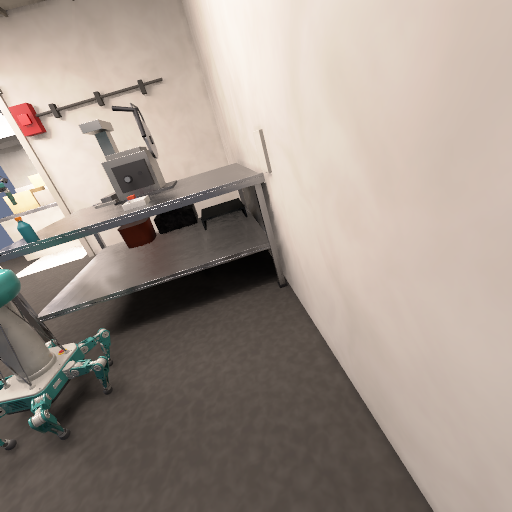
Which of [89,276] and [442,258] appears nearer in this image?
[442,258]

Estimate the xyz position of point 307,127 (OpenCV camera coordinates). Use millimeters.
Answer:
(154, -384, 773)

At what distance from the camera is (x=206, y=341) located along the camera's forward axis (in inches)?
66.68

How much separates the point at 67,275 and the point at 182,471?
3672mm

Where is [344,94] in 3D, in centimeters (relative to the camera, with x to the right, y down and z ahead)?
(18.5, -33.8, 54.1)

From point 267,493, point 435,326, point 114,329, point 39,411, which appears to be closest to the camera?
point 435,326

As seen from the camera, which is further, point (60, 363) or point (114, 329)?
point (114, 329)

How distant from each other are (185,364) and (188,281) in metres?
1.09

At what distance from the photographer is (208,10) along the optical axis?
1705 mm

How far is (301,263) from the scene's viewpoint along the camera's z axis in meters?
1.41

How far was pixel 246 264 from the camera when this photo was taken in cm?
254.5

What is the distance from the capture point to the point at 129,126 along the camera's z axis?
374.4 centimetres

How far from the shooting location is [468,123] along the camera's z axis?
31.4 cm

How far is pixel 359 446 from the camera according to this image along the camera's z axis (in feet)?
3.15

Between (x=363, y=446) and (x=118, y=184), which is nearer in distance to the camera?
(x=363, y=446)

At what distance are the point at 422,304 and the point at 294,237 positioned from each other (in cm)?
89.7

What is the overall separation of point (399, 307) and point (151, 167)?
7.437 feet

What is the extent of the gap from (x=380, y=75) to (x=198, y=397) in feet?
4.77

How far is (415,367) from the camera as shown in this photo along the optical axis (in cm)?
61.0

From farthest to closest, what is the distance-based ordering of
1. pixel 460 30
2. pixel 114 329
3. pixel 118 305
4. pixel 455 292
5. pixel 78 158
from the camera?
pixel 78 158
pixel 118 305
pixel 114 329
pixel 455 292
pixel 460 30

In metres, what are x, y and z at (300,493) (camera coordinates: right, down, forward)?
(0.152, 0.811, 0.882)

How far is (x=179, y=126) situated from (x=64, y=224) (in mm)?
2496

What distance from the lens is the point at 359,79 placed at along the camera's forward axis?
48.1cm
